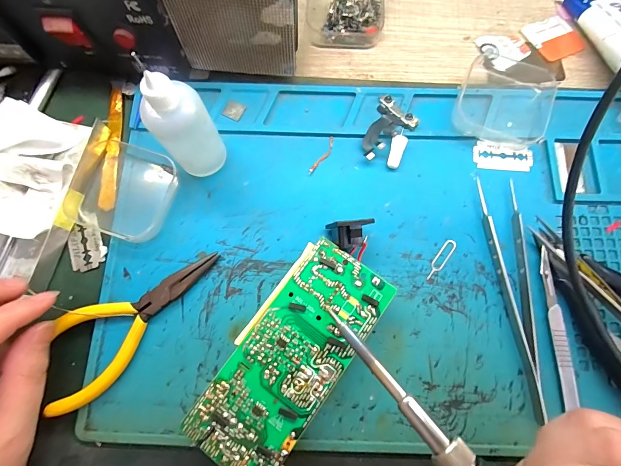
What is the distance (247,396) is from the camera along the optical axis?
0.587ft

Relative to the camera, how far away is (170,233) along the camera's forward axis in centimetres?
22.3

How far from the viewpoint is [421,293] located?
0.215 metres

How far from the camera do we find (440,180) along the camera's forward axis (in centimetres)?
23.4

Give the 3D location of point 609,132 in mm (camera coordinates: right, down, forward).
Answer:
(222, -75, 240)

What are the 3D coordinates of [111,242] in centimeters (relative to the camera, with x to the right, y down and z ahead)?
(-13.7, 0.6, 22.2)

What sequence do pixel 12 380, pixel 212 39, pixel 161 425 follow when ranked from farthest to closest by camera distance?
pixel 212 39 → pixel 161 425 → pixel 12 380

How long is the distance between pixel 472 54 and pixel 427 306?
0.208 metres

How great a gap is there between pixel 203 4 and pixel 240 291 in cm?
17.9

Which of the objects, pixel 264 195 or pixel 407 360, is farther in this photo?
pixel 264 195

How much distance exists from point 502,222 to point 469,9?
189 millimetres

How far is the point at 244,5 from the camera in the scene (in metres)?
0.197

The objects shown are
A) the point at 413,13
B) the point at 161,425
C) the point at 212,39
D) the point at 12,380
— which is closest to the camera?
the point at 12,380

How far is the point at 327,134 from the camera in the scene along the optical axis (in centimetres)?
24.1

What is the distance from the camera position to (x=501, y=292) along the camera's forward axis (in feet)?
0.702

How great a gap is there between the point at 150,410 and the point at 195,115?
17.9 cm

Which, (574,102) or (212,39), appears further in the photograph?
(574,102)

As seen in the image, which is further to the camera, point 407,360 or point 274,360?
point 407,360

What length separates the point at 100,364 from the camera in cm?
20.4

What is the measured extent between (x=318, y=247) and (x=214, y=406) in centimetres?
10.6

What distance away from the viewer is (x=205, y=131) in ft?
0.643

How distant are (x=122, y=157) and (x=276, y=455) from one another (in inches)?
8.69

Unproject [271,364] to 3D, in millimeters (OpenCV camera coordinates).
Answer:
(-22, 75, 183)
